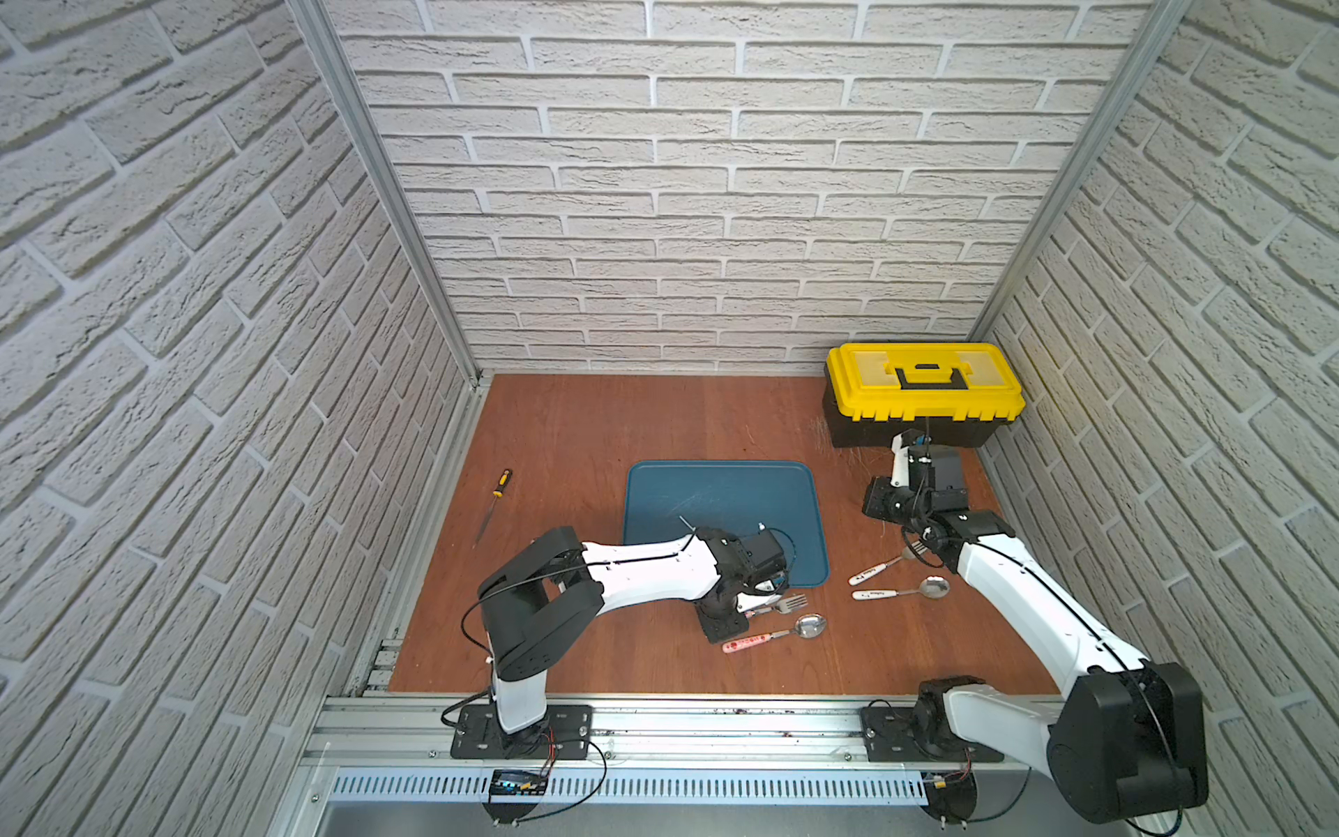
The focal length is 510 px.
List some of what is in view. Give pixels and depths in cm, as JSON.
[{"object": "yellow black toolbox", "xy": [874, 393], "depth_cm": 97.2}, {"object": "yellow black handled file", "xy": [503, 480], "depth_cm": 103.1}, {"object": "white handled fork", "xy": [855, 579], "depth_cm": 90.2}, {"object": "small green controller board", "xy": [501, 782], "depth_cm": 73.7}, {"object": "round black connector box", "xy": [957, 793], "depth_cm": 72.2}, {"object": "aluminium front rail frame", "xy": [656, 767], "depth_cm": 73.4}]
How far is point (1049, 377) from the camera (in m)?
0.94
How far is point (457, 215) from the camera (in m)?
0.96
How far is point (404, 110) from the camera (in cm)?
81.7
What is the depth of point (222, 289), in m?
0.58
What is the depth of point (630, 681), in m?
0.81
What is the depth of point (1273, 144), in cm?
57.7
